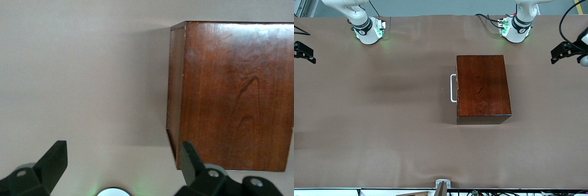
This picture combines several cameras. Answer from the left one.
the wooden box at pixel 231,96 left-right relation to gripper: right
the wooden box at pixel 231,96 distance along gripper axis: 10 in
